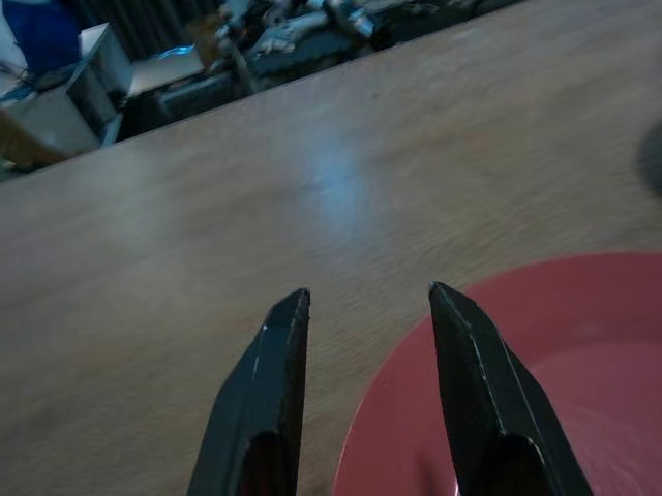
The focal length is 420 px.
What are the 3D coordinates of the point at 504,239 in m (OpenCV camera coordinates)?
(0.080, -0.004, 0.201)

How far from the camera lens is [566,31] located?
14.85 inches

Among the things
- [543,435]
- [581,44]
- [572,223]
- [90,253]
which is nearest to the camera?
[543,435]

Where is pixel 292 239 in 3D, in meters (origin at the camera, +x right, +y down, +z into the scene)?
(-0.024, -0.005, 0.240)

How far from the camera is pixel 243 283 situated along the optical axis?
0.221 meters

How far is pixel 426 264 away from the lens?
0.201 metres

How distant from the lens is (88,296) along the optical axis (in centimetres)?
24.3

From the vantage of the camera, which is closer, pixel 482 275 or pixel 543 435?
pixel 543 435

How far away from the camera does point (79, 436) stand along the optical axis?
0.171 m

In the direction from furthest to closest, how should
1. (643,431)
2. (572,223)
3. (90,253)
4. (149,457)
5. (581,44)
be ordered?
(581,44), (90,253), (572,223), (149,457), (643,431)

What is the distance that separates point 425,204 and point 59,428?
0.664 ft

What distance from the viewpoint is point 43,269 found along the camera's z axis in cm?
27.5

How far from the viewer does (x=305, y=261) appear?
22.2 centimetres

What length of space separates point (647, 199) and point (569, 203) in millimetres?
32

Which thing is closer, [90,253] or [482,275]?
[482,275]

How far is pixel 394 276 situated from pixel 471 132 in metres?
0.139

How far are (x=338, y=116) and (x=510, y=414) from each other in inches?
12.47

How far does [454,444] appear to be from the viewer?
0.083 m

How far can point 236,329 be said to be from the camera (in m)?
0.197

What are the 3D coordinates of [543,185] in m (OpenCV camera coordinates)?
(0.111, -0.034, 0.224)

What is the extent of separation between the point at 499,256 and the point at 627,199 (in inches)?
2.78

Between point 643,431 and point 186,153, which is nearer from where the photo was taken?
point 643,431
